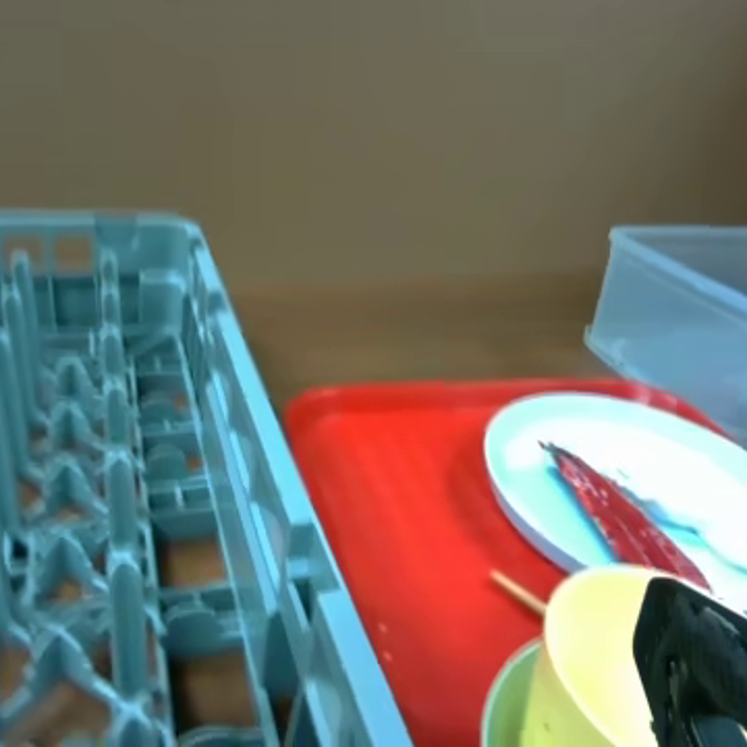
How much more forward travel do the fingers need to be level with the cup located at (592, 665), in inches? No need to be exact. roughly 3 in
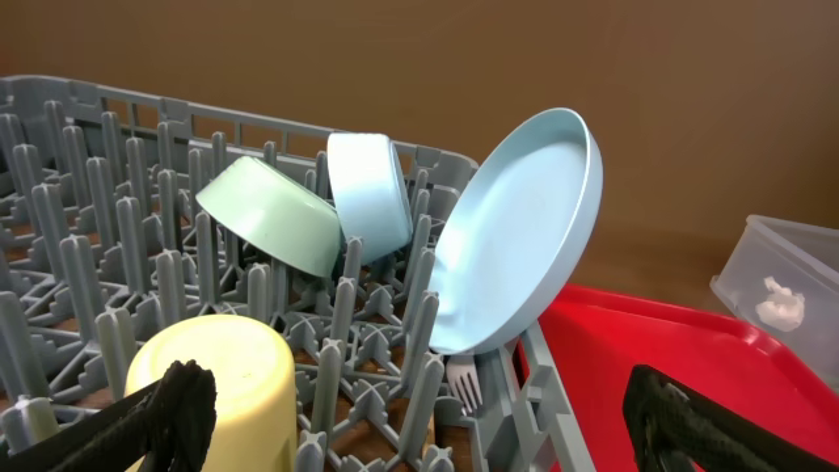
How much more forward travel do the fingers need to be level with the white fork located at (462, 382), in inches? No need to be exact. roughly 6 in
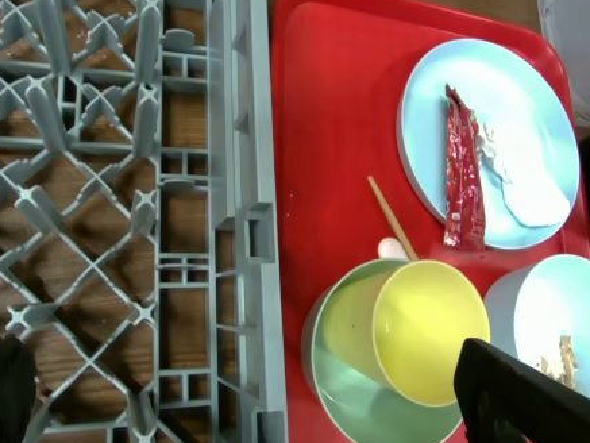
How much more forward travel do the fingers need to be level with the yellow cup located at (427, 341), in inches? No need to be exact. roughly 5 in
